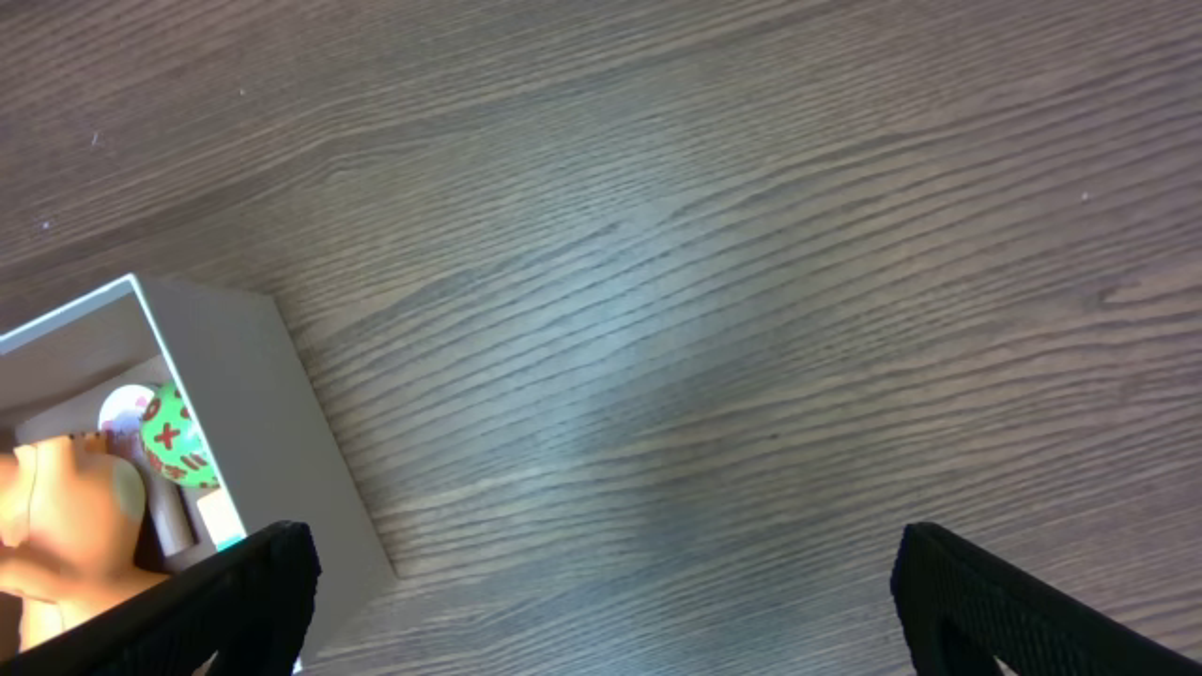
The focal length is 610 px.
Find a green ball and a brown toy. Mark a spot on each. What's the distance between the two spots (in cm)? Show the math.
Green ball: pixel (177, 453), depth ≈ 29.7 cm
Brown toy: pixel (72, 494), depth ≈ 30.3 cm
Difference across the image ≈ 6.1 cm
Depth difference = 30.3 − 29.7 = 0.6 cm
Distance = √(difference across the image² + depth difference²) = √(6.1² + 0.6²) = 6.1 cm
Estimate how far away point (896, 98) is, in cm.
34.3
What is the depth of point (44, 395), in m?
0.345
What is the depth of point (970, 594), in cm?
7.5
